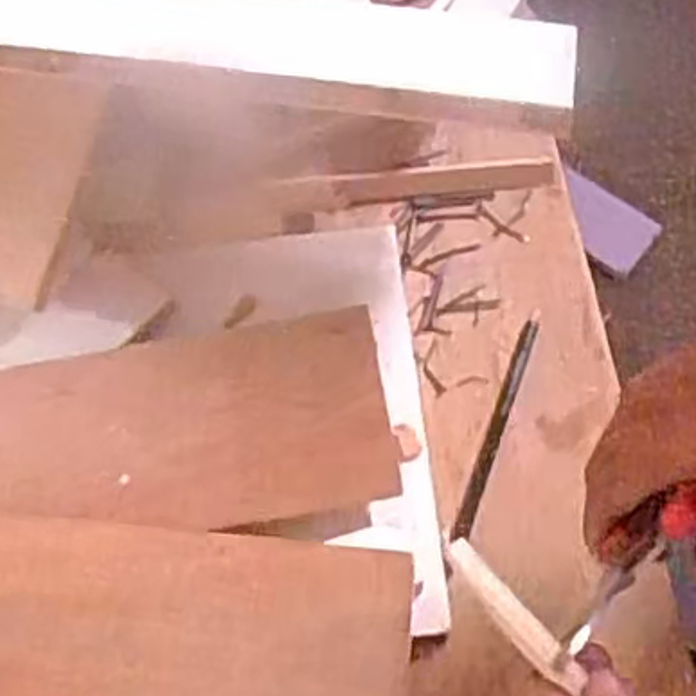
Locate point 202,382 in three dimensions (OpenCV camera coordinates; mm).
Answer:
(-79, 17, 590)

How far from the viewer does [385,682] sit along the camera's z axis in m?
0.54

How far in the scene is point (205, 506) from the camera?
567 millimetres

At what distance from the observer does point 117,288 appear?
63.7 cm

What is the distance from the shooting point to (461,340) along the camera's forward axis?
65.5 centimetres

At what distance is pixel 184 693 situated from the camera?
53.2cm

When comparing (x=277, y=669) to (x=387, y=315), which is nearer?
(x=277, y=669)

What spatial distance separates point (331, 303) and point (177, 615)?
0.696 ft

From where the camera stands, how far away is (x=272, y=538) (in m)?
0.56

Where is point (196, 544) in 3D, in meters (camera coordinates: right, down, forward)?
(-0.077, 0.098, 0.561)

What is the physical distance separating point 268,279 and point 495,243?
0.15 metres

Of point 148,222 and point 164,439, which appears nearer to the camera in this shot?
point 164,439

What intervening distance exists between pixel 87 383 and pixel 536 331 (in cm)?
26.5

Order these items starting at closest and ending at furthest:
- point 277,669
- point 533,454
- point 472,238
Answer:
point 277,669
point 533,454
point 472,238

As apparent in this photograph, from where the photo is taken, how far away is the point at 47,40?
0.57 metres

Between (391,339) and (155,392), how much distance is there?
0.15 m

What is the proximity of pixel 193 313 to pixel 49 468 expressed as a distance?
0.427 ft

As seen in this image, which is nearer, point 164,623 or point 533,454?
point 164,623

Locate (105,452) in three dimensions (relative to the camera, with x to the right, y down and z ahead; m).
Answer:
(-0.128, 0.053, 0.575)

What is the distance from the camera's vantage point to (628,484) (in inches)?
19.35

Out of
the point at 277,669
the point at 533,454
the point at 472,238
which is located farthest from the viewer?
the point at 472,238

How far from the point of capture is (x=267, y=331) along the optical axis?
0.60 metres

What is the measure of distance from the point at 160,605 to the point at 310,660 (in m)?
0.08
